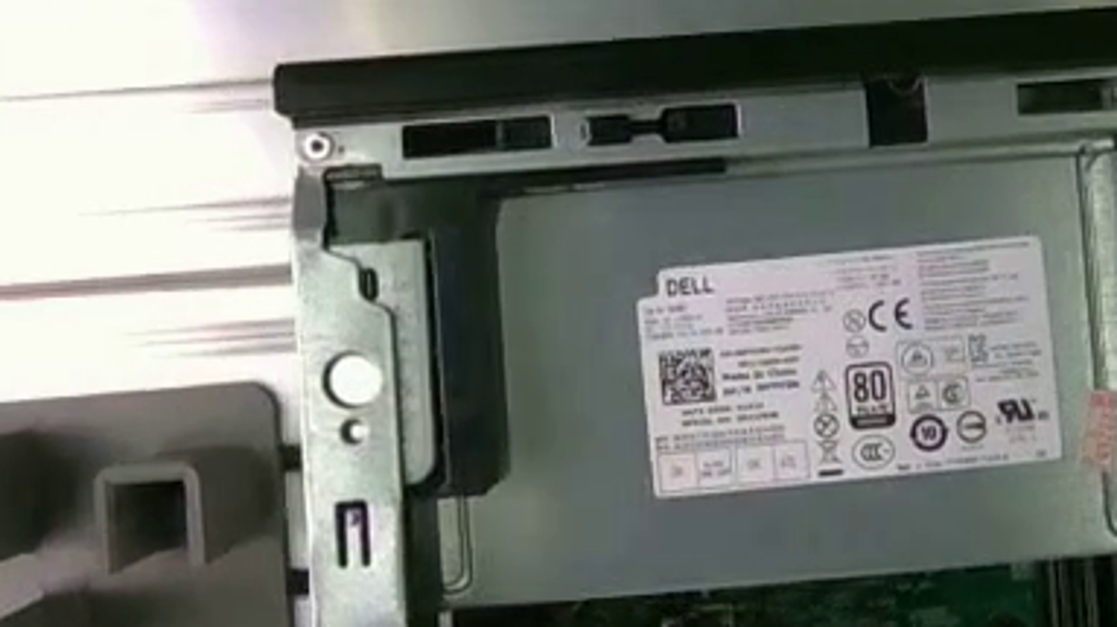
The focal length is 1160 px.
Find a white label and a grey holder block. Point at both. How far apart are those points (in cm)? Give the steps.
White label: at (902, 360), depth ≈ 21.6 cm
Grey holder block: at (196, 503), depth ≈ 32.4 cm
Gap in the image plane ≈ 18.3 cm
Depth gap = 32.4 − 21.6 = 10.8 cm
Distance = √(gap in the image plane² + depth gap²) = √(18.3² + 10.8²) = 21.2 cm
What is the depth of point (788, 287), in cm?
21.6
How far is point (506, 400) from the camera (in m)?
0.21
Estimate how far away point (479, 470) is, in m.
0.21
